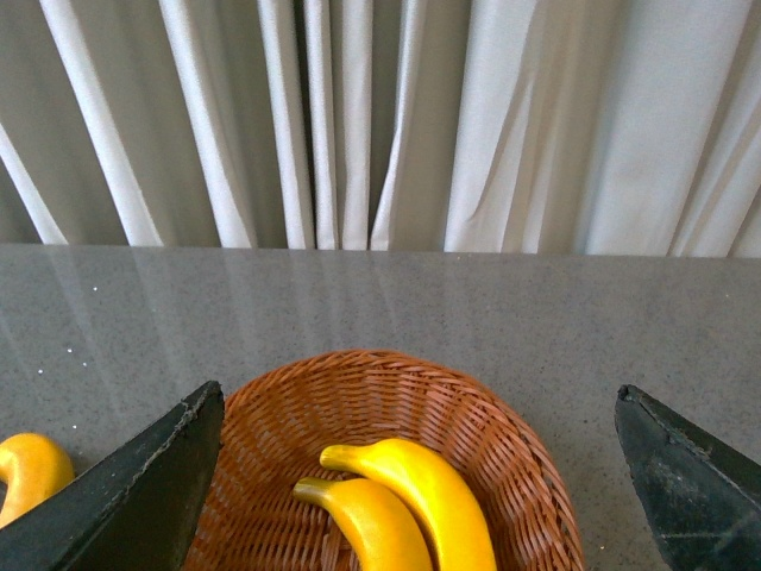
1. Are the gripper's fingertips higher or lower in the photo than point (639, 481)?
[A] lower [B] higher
B
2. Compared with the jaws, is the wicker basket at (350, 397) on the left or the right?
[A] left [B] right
A
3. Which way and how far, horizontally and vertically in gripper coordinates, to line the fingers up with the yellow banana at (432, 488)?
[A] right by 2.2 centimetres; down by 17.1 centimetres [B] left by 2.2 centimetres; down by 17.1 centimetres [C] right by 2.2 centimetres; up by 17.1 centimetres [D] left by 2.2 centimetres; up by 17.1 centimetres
A
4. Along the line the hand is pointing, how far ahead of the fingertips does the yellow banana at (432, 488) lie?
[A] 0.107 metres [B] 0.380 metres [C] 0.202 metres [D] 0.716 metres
A
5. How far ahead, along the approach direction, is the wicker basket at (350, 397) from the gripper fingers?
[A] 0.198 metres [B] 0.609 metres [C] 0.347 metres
A
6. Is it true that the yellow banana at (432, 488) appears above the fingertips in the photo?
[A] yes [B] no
B
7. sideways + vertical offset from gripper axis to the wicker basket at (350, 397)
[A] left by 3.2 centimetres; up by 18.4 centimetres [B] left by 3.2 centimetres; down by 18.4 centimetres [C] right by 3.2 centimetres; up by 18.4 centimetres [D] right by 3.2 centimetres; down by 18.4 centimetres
B
